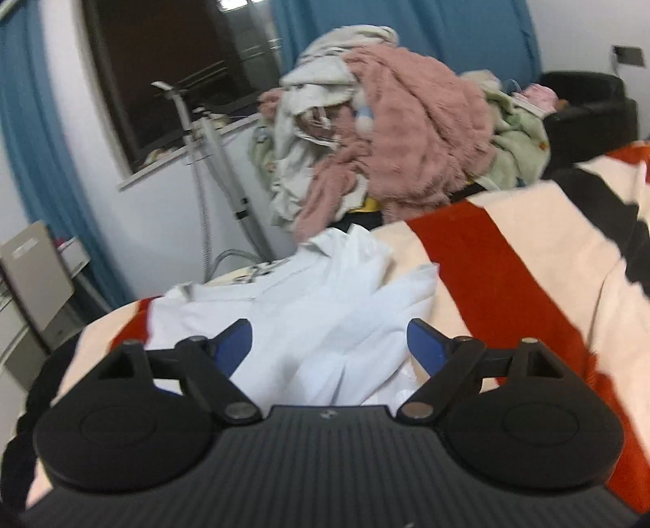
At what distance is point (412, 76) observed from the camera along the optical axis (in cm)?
72.2

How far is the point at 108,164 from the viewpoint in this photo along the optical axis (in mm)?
1180

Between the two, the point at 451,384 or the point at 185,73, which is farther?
the point at 185,73

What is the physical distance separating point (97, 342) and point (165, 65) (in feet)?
4.659

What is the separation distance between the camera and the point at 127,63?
104.9 centimetres

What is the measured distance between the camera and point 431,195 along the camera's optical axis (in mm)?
752

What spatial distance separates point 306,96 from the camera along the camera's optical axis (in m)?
0.806

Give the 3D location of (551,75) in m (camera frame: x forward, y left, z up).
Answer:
(1.026, -1.138, 0.911)

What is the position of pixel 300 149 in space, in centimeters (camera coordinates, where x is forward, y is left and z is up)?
(88.2, 9.3, 31.5)

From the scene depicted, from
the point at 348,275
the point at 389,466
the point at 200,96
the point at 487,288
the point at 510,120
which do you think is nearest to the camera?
the point at 389,466

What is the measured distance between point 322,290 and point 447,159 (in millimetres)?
649

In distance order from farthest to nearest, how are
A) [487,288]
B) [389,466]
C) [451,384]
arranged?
[487,288] > [451,384] > [389,466]

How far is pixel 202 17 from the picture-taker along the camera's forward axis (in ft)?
3.426

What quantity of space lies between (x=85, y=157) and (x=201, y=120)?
2.817 ft

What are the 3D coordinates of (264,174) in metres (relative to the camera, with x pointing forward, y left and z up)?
(1.108, 0.253, 0.299)

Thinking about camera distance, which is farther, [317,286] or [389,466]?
[317,286]

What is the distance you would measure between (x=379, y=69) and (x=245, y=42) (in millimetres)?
869

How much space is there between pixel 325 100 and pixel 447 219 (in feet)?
2.109

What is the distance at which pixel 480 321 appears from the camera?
209 mm

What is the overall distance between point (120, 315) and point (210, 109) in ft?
4.082

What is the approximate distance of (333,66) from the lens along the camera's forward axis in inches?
30.76

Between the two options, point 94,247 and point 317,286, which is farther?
point 94,247

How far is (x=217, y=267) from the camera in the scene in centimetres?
140.6
